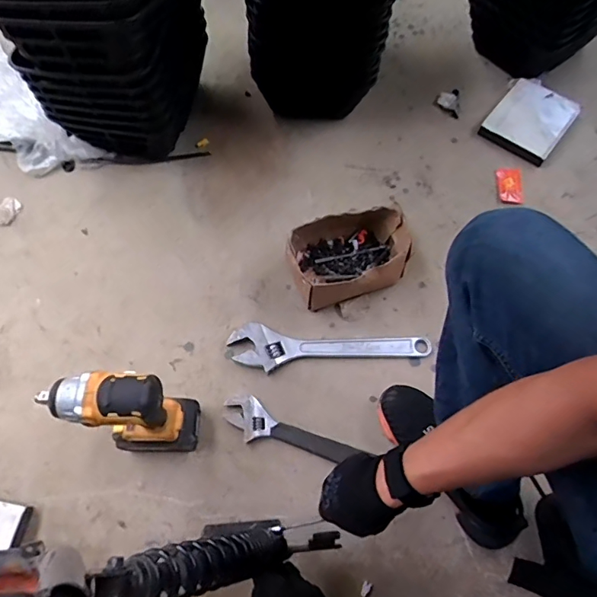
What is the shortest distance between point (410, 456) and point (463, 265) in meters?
0.20

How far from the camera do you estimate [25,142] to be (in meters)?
0.96

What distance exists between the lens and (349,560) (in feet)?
2.24

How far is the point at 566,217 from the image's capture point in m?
0.96

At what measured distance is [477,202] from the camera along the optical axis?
37.88 inches

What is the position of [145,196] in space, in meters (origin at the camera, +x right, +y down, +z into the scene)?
(-0.317, -0.211, 0.938)

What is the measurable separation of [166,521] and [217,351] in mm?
280

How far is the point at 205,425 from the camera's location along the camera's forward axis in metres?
0.76

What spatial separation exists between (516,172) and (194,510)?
92.5 cm

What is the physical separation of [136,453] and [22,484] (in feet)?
0.59

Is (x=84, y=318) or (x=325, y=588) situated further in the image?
(x=84, y=318)

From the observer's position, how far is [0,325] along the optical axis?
826 mm

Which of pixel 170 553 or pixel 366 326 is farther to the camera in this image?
pixel 366 326

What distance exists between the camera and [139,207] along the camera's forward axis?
3.047 feet

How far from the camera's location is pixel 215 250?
0.90 m

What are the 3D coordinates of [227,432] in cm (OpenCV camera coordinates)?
(-11.8, 22.2, 75.5)

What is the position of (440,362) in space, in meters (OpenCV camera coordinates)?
(0.188, 0.084, 0.601)

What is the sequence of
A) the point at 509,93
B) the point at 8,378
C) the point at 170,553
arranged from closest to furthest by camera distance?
the point at 170,553 < the point at 8,378 < the point at 509,93

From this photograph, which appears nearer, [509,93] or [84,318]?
[84,318]

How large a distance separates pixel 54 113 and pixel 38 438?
600 mm

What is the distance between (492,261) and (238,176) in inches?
26.51

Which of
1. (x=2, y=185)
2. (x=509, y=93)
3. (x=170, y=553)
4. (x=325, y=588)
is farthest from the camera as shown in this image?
(x=509, y=93)

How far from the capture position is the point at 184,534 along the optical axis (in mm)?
696
